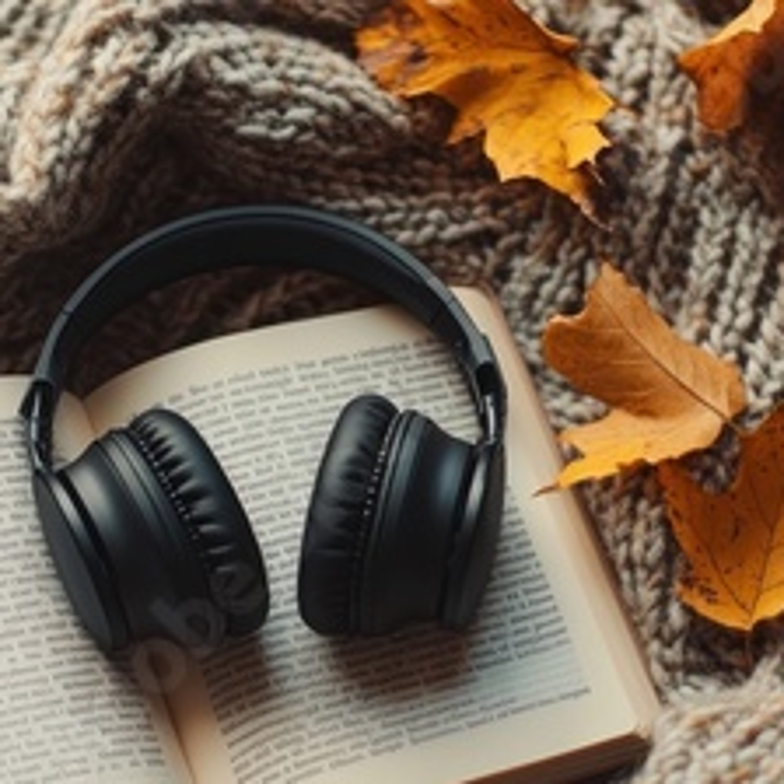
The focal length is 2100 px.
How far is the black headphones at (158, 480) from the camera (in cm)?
93.0
